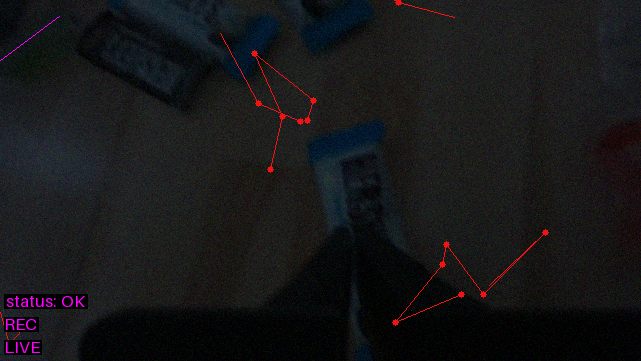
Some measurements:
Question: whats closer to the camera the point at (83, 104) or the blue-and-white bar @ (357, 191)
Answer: blue-and-white bar @ (357, 191)

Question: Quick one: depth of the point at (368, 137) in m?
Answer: 0.126

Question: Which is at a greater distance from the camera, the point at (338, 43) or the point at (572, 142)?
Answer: point at (338, 43)

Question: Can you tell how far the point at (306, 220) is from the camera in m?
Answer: 0.136

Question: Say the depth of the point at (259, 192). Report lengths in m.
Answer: 0.143

